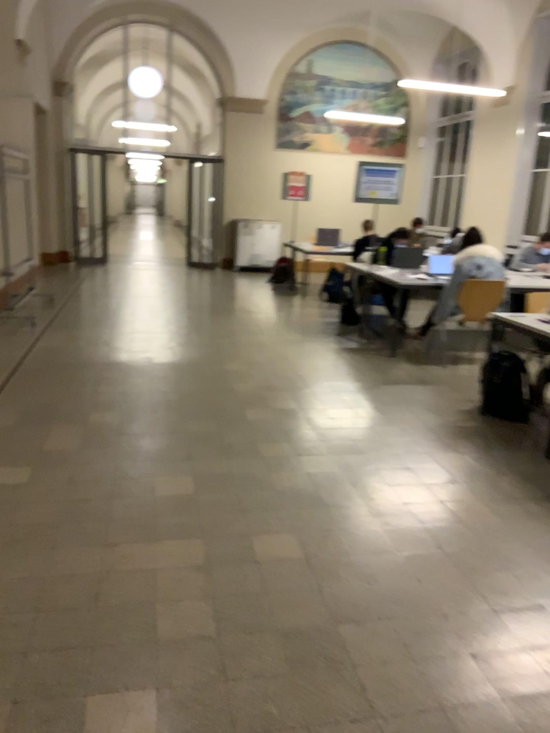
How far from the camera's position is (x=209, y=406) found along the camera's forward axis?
409 cm

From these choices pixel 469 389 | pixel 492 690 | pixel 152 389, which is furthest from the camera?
pixel 469 389

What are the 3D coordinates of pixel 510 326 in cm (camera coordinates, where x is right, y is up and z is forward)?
(165, 22, 430)

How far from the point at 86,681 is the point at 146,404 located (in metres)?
2.39

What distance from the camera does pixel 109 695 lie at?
173cm

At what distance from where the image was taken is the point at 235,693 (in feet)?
5.81

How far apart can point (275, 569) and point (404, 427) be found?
73.1 inches

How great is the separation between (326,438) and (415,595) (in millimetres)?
1521

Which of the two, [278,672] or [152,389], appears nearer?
[278,672]

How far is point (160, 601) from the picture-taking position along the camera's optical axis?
84.2 inches

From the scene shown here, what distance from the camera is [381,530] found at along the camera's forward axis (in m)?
2.71

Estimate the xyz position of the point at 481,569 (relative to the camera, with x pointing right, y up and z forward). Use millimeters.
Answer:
(831, -847, 2459)

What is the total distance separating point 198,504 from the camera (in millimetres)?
2828

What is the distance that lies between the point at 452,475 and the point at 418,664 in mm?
1512

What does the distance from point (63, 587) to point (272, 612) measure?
2.47 feet

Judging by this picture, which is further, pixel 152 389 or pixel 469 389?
pixel 469 389

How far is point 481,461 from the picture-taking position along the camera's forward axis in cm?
352

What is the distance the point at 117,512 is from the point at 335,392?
224 cm

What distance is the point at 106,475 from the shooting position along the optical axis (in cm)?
305

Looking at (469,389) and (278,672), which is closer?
(278,672)

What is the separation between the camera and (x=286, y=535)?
2615mm

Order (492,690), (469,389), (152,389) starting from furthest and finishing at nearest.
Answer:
(469,389), (152,389), (492,690)

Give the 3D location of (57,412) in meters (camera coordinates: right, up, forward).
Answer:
(-1.35, -0.34, 3.84)
